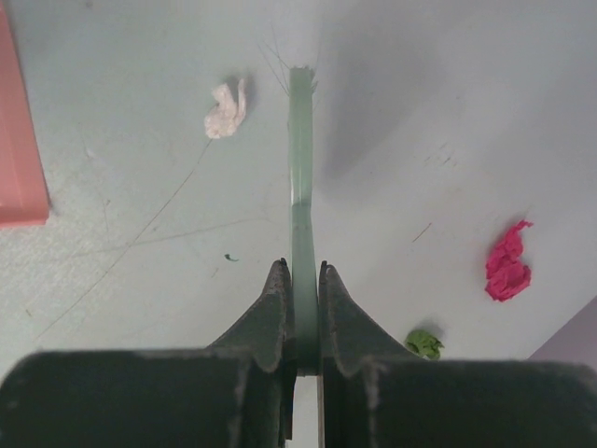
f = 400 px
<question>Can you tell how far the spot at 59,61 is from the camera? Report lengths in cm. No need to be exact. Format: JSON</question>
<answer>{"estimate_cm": 27}</answer>
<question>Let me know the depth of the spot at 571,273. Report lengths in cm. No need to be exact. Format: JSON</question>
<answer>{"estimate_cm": 44}</answer>
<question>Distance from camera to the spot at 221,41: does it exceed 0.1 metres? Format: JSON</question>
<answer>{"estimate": true}</answer>
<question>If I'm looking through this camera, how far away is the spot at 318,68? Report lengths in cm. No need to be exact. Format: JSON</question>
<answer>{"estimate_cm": 30}</answer>
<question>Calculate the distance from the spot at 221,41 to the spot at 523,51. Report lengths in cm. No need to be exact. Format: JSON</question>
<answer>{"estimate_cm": 25}</answer>
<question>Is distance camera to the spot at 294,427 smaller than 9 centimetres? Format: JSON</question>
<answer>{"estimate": true}</answer>
